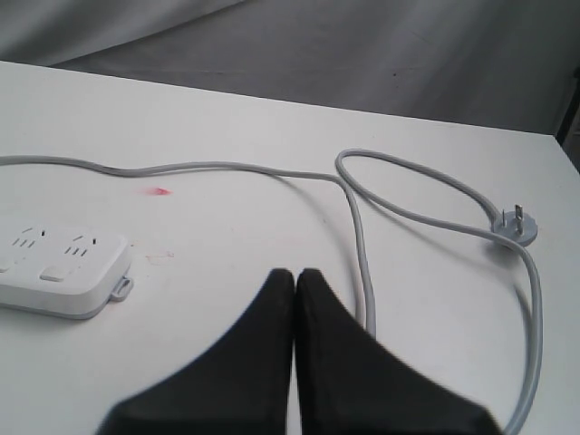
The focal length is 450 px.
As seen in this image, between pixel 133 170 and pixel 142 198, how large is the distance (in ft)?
0.173

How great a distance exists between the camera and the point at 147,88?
0.690 meters

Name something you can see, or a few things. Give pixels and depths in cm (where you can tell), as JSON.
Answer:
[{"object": "grey plug", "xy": [516, 224], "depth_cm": 42.6}, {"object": "cord", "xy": [361, 250]}]

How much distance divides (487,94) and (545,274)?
0.935 meters

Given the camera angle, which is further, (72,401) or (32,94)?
(32,94)

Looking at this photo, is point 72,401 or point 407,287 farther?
point 407,287

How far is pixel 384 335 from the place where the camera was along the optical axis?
33.8cm

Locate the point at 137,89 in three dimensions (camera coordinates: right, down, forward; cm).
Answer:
(-22.9, -16.6, 68.4)

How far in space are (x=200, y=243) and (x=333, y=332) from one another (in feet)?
1.102

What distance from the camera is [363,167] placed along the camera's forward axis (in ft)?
1.786

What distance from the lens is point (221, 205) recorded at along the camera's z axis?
457mm

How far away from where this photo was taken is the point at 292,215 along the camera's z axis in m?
0.452

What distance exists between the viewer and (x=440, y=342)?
13.29 inches

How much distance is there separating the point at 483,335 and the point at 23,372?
0.326 m

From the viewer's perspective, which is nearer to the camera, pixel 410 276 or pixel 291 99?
pixel 410 276

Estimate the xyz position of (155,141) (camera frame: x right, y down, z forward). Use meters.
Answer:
(-0.163, -0.069, 0.553)

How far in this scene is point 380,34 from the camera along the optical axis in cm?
114.9

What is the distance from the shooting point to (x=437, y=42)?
115.1cm
